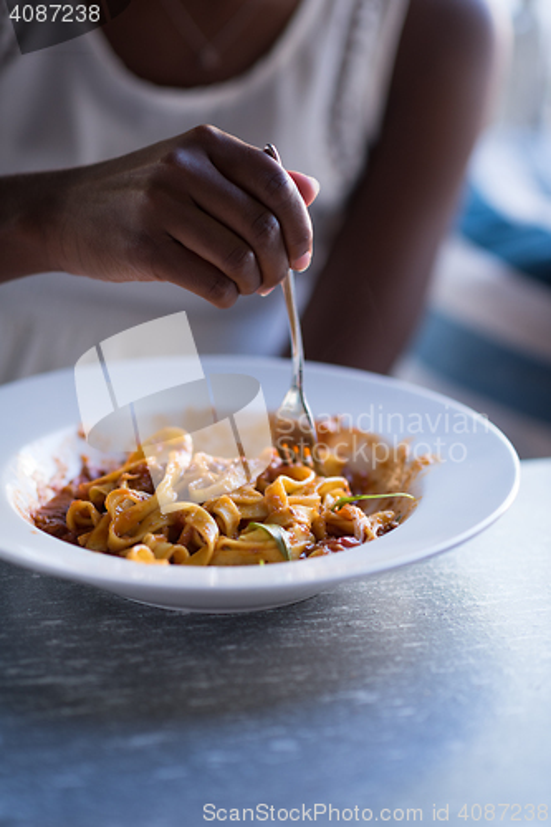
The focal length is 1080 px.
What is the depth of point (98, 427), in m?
0.551
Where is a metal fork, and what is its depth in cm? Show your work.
Location: (295, 402)
Endpoints: (272, 144), (298, 462)
Apparent size = √((298 − 272)² + (462 − 144)²) = 319 px
Physical size ≈ 16.0 cm
Depth = focal length × physical size / apparent size = 1080 × 16.0 / 319 = 54.2 cm
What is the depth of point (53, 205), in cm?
52.6
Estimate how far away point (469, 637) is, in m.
0.419
